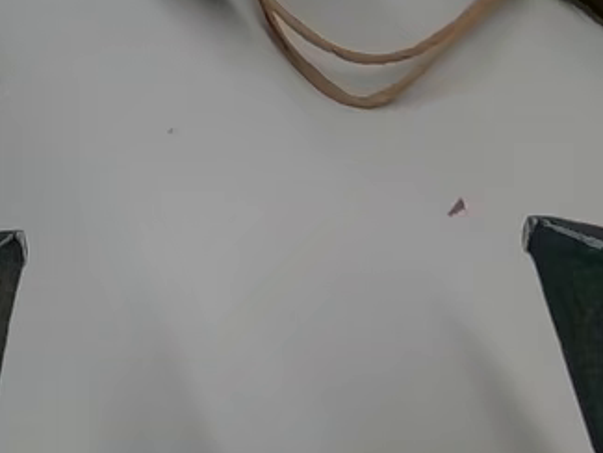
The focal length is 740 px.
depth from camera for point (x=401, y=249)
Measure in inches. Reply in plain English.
Looking through the camera, point (x=401, y=249) is about 8.0 in away.
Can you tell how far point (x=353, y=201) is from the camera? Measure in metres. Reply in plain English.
Relative to the camera, point (x=353, y=201) sits at a depth of 0.210 m.
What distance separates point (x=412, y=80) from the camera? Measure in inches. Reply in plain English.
In this image, the depth of point (x=412, y=80) is roughly 9.0 in.
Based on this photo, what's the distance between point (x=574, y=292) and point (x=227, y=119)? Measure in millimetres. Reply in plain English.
The Euclidean distance from point (x=574, y=292) to point (x=227, y=119) measures 143 mm.
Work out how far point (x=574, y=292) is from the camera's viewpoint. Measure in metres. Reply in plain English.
The estimated depth of point (x=574, y=292) from the camera is 0.095 m.
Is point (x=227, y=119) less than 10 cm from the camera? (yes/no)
No
